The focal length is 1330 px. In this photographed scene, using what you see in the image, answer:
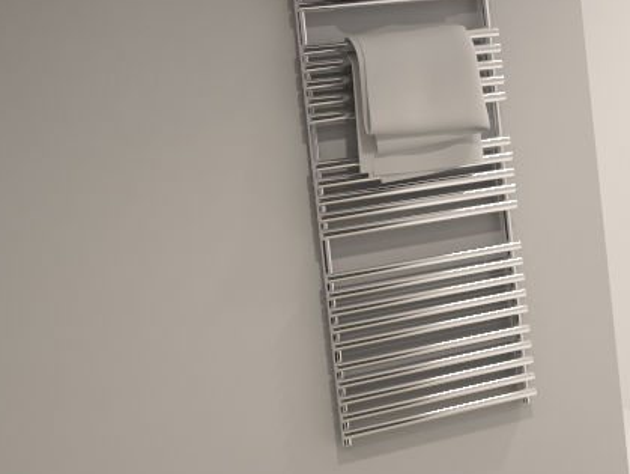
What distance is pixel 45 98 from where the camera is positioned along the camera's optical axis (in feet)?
8.11

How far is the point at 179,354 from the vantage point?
2620mm

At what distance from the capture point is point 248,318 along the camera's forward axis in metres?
2.68

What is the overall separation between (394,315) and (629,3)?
2.46 metres

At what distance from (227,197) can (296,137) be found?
194 millimetres

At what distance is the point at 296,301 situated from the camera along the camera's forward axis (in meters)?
2.73

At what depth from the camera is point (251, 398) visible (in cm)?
269

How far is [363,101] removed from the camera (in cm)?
267

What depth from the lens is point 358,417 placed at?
9.03ft

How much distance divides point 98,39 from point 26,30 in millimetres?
140

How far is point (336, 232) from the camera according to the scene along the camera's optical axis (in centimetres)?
270

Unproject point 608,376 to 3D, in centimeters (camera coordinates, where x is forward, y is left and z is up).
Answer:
(308, -66, -31)

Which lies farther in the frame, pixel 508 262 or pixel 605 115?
pixel 605 115

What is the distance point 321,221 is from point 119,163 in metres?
0.43

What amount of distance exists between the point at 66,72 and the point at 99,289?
0.42 metres

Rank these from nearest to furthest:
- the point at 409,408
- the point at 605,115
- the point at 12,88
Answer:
the point at 12,88, the point at 409,408, the point at 605,115

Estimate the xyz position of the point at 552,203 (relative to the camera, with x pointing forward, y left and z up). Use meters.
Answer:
(2.99, -0.53, 0.08)

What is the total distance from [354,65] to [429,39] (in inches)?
6.9

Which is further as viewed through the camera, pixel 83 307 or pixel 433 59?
pixel 433 59

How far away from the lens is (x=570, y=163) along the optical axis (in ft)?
9.87

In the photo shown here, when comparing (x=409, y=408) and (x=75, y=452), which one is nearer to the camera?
(x=75, y=452)

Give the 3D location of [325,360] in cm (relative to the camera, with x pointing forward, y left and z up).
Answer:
(276, -2, -25)

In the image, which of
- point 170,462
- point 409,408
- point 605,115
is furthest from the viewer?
point 605,115
